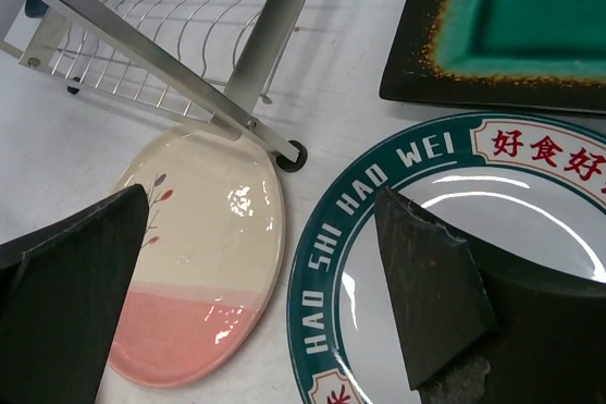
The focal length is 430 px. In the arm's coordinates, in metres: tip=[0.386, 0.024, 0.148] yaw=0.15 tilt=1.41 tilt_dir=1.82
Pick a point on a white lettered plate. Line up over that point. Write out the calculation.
White lettered plate: at (533, 185)
Spot straight below the gripper: (387, 268)
Gap right in the image ≈ 0.083 m
Gap up in the image ≈ 0.030 m
Image right, in the arm's axes = (cos(yaw), sin(yaw)) = (cos(0.15), sin(0.15)) = (0.989, 0.149)
Image up, in the arm's axes = (-sin(yaw), cos(yaw)) = (-0.149, 0.989)
Move = gap right × image right + gap up × image up = 0.083 × (0.989, 0.149) + 0.030 × (-0.149, 0.989) = (0.078, 0.042) m
Target = tip + move = (0.386, 0.024) + (0.078, 0.042) = (0.464, 0.066) m
Length of the move = √(0.078² + 0.042²) = 0.089 m
Lined up to begin with (within 0.02 m)? 0.089 ≥ 0.02, so no
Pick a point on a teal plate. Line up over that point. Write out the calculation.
Teal plate: at (514, 16)
Spot straight below the gripper: (387, 268)
Gap right in the image ≈ 0.099 m
Gap up in the image ≈ 0.133 m
Image right, in the arm's axes = (cos(yaw), sin(yaw)) = (cos(0.15), sin(0.15)) = (0.989, 0.149)
Image up, in the arm's axes = (-sin(yaw), cos(yaw)) = (-0.149, 0.989)
Move = gap right × image right + gap up × image up = 0.099 × (0.989, 0.149) + 0.133 × (-0.149, 0.989) = (0.078, 0.146) m
Target = tip + move = (0.386, 0.024) + (0.078, 0.146) = (0.464, 0.170) m
Length of the move = √(0.078² + 0.146²) = 0.166 m
Lined up to begin with (within 0.02 m)? 0.166 ≥ 0.02, so no
